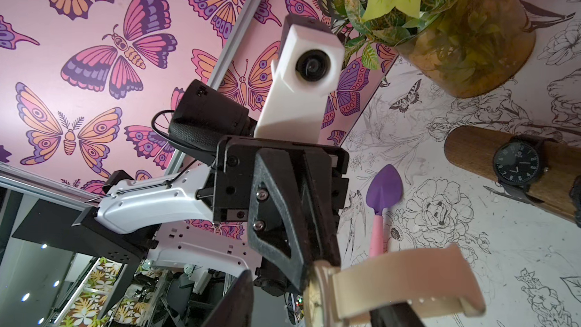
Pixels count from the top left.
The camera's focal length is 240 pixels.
Query: Which way should I push the slim black watch at column 519, row 161 to get it farther from the cream-strapped watch at column 341, row 288: left or right, from the camera's view?
Result: right
Query: Would a line sliding down from the top of the photo reach the slim black watch at column 519, row 161 before the cream-strapped watch at column 341, row 288?
Result: yes
Query: Is the list [the slim black watch at column 519, row 161, the cream-strapped watch at column 341, row 288] already sorted by image x from smallest to largest, with x growing rightward?
Result: no
Query: If the photo were read like a map with north at the top, which of the cream-strapped watch at column 341, row 288 or the slim black watch at column 519, row 161 would be further north?
Result: the slim black watch
